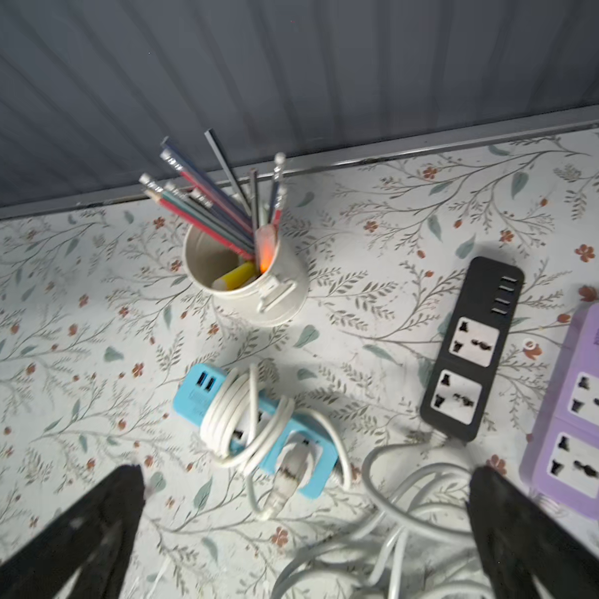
Question: A lid slides in horizontally and hides the blue power strip near (x=196, y=400) only after hiding the purple strip near (x=590, y=410). From which side of the image does it enter: right or left?
Answer: right

Question: A person faces the camera. To push the purple strip near (x=590, y=410) toward the black strip near (x=471, y=352), which way should they slide it, their right or left?
Answer: right

Question: From the camera's view, a person staring at the blue power strip near (x=196, y=400) hears 'look at the black strip near (x=471, y=352)'. Which way do they turn, left or right?
Answer: right

